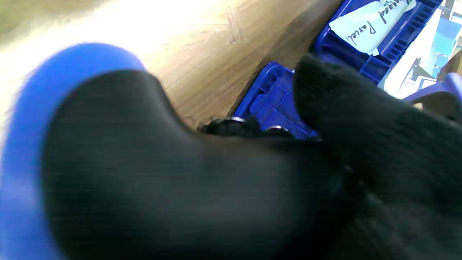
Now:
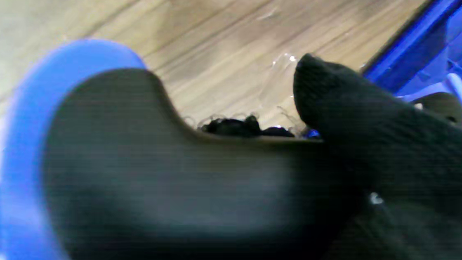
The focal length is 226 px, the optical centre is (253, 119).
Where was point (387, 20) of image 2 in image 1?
[206, 113]
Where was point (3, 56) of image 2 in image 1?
out of view
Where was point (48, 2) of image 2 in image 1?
out of view
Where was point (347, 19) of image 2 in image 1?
hidden
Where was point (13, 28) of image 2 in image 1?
out of view
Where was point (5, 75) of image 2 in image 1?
out of view
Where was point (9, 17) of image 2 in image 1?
out of view
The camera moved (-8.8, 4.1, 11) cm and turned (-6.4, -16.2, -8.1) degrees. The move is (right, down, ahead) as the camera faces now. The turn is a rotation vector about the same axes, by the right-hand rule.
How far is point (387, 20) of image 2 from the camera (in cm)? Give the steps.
In image 1: (206, 113)
Lens distortion: small
Without the rotation = (206, 113) rotated by (6.4, 16.2, 8.1) degrees = (273, 86)
Parallax in x = 273 - 387 = -114 px
Pixels from centre = 273 - 253 = 20 px
Depth = (focal length · move right - pixels from centre · move ahead) / parallax = (226 · (-8.8) - 20 · 11) / (-114) = (-1988.8 - 220) / (-114) = -2208.8 / (-114) = 19.4 cm
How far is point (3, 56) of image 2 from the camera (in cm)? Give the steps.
In image 1: out of view, so can't triangulate
Depth ≈ 6.9 cm
